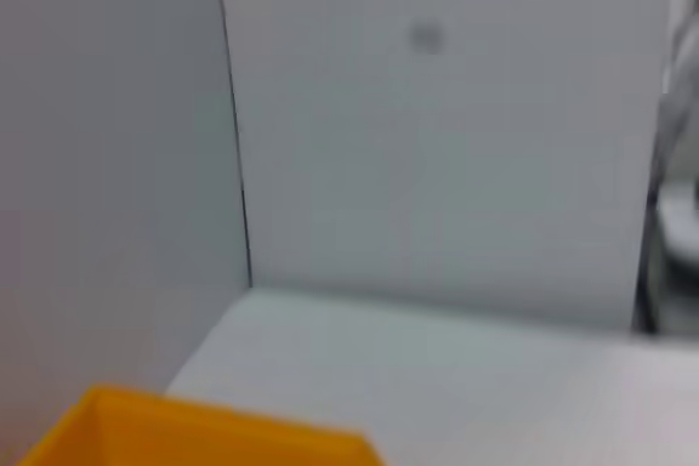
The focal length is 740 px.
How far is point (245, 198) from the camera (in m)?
0.80
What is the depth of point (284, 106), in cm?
74.7
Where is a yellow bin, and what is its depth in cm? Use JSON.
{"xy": [123, 436], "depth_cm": 47.6}
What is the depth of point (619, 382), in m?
0.61
